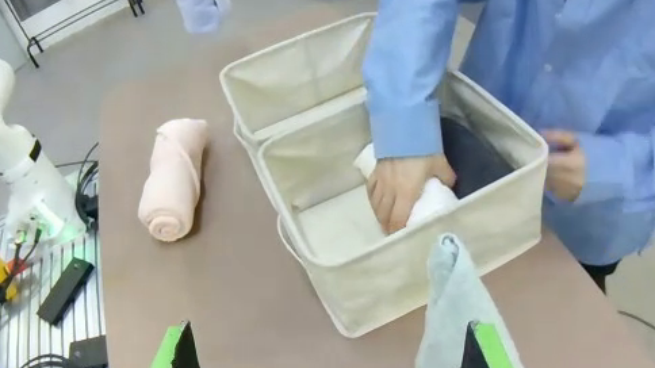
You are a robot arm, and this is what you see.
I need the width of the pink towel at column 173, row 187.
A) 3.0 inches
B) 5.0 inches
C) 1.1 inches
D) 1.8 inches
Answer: A
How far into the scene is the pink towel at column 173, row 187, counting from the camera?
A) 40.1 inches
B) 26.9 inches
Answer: B
